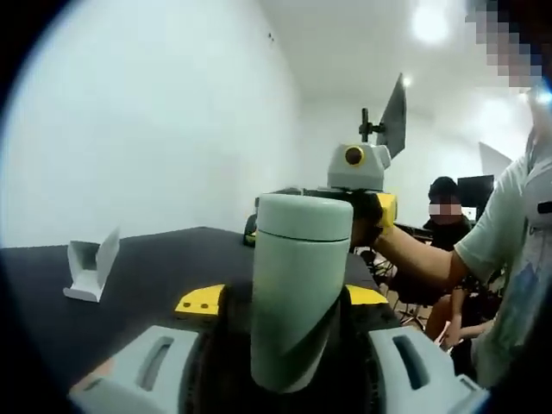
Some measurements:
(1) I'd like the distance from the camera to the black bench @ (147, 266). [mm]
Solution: About 282 mm
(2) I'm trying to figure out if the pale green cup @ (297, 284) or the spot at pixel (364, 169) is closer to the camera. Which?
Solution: The pale green cup @ (297, 284)
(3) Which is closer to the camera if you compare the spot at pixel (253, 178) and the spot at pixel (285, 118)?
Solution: The spot at pixel (253, 178)
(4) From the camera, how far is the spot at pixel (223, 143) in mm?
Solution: About 854 mm
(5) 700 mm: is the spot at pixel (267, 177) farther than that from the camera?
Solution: Yes
